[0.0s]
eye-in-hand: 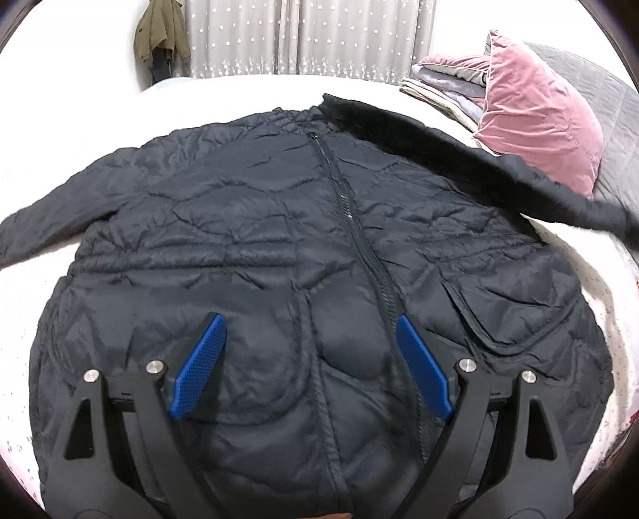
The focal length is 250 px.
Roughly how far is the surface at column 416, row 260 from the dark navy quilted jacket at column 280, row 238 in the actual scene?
4.5 inches.
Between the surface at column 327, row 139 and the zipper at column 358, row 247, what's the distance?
8.6 inches.
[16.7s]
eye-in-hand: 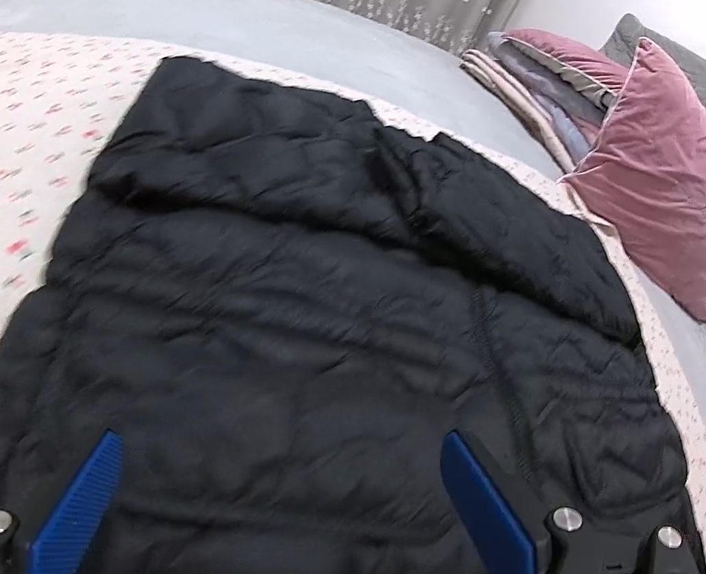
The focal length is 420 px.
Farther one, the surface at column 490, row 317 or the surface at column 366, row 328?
The surface at column 490, row 317.
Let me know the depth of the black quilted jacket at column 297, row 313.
8.7 inches.
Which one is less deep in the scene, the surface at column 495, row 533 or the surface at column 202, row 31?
The surface at column 495, row 533.
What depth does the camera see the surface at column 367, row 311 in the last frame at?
9.6 inches.
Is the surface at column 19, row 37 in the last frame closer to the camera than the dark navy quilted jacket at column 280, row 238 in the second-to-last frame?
No.
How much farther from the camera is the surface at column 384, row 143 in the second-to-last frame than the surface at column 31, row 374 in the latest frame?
7.9 inches.
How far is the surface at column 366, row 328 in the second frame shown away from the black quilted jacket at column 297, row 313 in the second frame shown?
1.6 inches.
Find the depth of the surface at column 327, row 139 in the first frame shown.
13.3 inches.
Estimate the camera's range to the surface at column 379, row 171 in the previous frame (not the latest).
11.8 inches.
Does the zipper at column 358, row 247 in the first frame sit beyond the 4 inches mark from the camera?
Yes.
